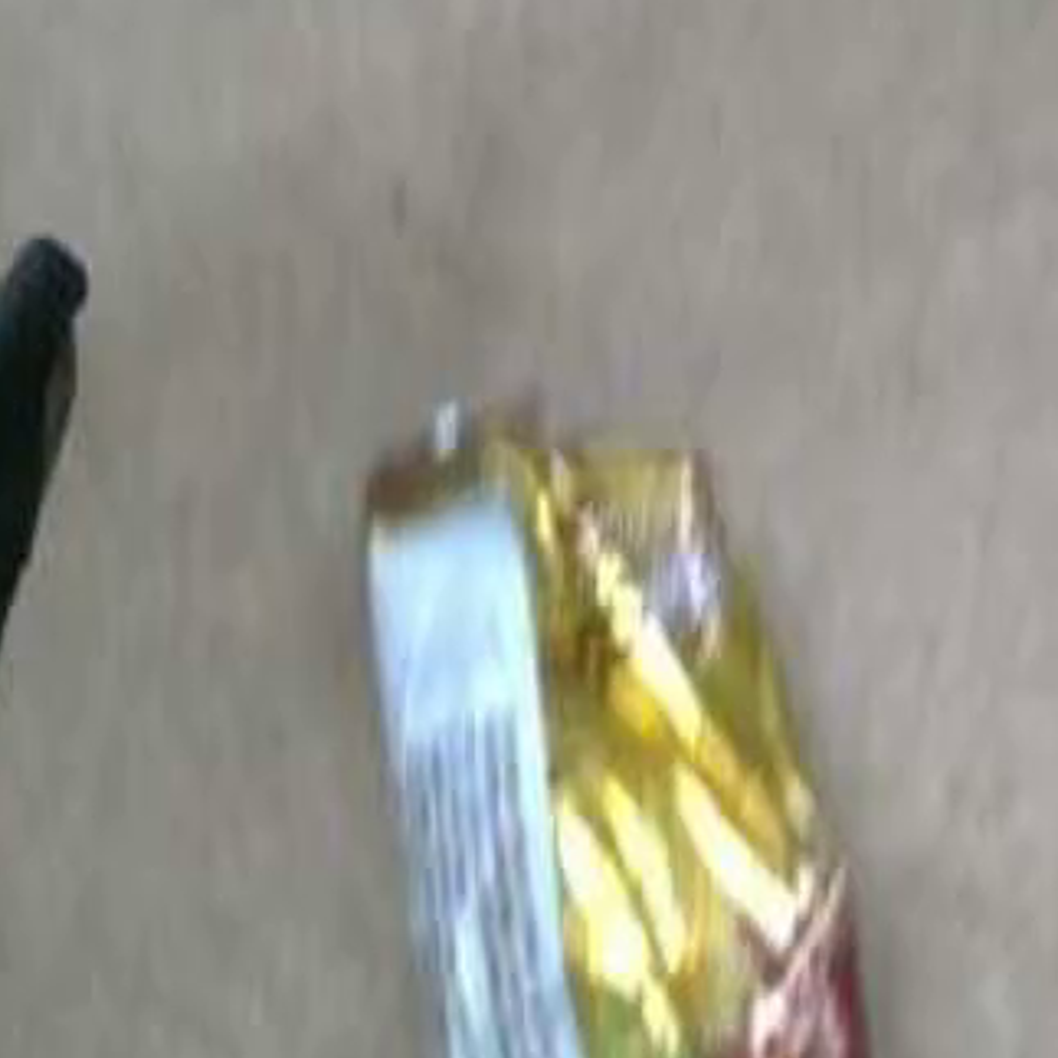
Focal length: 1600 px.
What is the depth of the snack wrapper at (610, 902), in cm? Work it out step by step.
Actual size ≈ 6.6 cm
Edge pixels: (415, 933), (842, 867)
Size in the image = √((842 - 415)² + (933 - 867)²) = 432 px
Depth = focal length · actual size / size in the image = 1600 · 6.6 / 432 = 24.4 cm
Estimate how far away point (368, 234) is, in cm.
32.1
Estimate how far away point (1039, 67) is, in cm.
36.3
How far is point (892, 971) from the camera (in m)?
0.244
